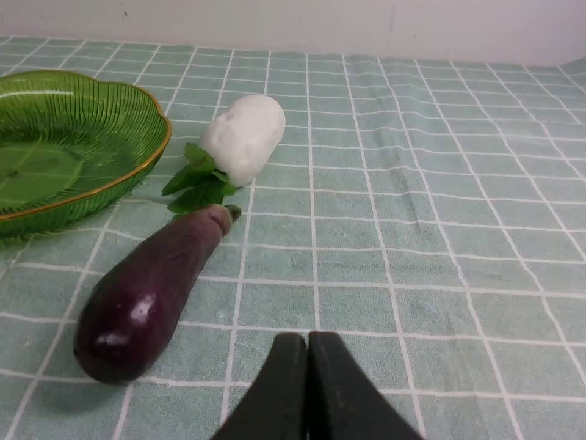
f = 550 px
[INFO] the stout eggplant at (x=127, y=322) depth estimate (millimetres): 261
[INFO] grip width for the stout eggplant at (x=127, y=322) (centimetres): 4.1
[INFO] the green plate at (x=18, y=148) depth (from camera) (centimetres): 47.3
